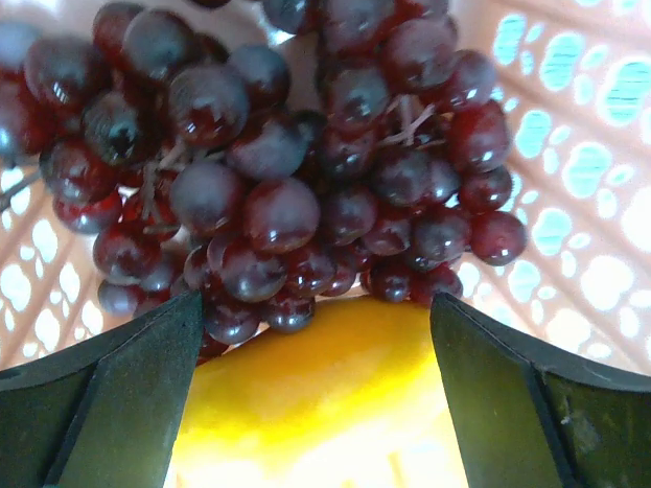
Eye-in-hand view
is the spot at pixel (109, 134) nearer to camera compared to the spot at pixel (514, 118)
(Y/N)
Y
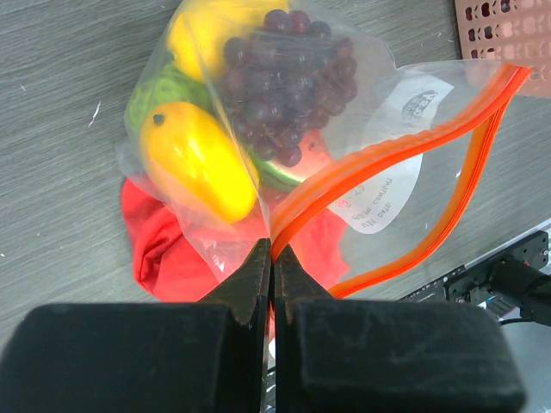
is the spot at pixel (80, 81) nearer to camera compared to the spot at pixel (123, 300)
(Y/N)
Y
